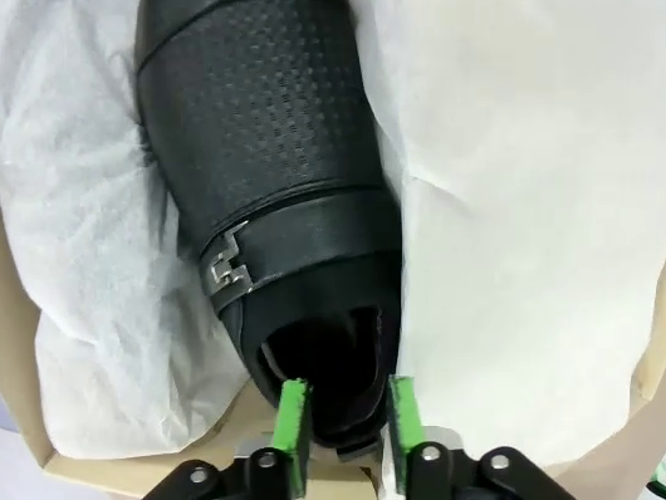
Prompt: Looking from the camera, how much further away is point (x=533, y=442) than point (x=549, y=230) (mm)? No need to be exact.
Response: ~41 millimeters

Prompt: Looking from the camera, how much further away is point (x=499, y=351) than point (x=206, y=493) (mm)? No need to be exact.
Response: ~84 millimeters

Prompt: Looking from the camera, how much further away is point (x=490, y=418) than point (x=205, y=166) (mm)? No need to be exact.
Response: ~33 millimeters

